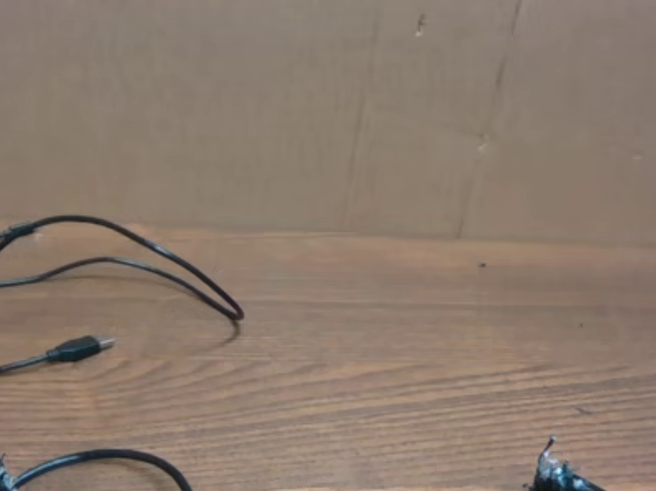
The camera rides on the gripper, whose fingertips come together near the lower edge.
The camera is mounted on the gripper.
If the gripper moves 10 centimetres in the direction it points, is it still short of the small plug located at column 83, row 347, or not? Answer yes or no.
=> yes
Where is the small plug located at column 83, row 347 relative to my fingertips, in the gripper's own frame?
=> Go 141 millimetres left, 131 millimetres down and 264 millimetres forward.
